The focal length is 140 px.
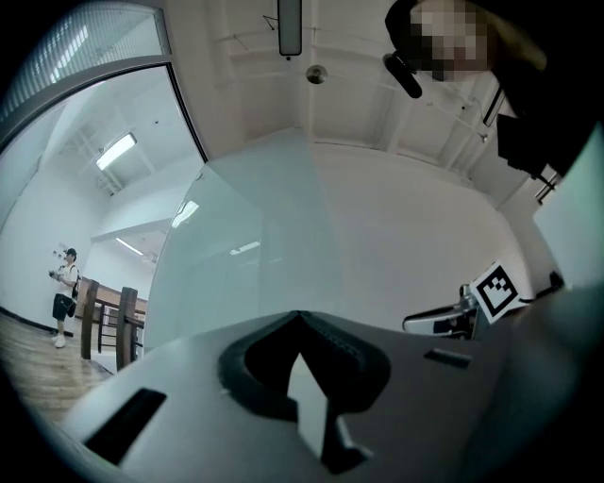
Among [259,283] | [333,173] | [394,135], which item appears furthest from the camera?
[394,135]

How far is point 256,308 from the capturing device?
474mm

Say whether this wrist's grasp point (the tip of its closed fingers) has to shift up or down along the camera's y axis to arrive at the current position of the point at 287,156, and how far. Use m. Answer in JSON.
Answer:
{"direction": "up", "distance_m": 0.556}

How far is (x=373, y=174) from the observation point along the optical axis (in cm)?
139.7

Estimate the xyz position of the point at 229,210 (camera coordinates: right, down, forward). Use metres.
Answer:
(-0.362, -0.156, 0.667)

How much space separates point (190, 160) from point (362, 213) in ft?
9.762

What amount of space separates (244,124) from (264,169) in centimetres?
199.7

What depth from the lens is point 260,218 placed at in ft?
2.044

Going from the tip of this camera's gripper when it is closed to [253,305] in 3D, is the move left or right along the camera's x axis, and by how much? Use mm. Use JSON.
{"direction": "left", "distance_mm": 182}

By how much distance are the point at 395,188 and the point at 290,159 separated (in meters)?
1.193

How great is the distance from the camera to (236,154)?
3.063 feet

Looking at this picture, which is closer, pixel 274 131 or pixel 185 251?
pixel 185 251

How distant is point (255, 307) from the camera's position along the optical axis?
18.72 inches

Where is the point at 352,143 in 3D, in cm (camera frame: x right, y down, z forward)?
(89.1, -170.3, 210.8)

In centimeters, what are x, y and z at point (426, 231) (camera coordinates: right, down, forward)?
(109.5, -8.7, 100.9)

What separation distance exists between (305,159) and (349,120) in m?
2.030

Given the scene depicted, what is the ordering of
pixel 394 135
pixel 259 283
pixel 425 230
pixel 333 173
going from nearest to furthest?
pixel 259 283 < pixel 425 230 < pixel 333 173 < pixel 394 135

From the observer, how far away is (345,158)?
187.1cm

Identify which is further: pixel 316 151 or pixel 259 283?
pixel 316 151

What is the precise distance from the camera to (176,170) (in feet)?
6.284

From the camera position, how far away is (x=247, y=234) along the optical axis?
59.7 centimetres

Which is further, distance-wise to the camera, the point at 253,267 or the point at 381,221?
the point at 381,221

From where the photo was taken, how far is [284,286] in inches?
20.16

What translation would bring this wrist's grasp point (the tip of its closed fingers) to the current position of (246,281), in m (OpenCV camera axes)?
(-0.217, 0.101, 0.404)

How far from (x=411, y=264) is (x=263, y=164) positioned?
1210 millimetres

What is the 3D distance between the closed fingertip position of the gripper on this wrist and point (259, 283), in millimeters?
448

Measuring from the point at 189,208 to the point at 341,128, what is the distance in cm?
247.4
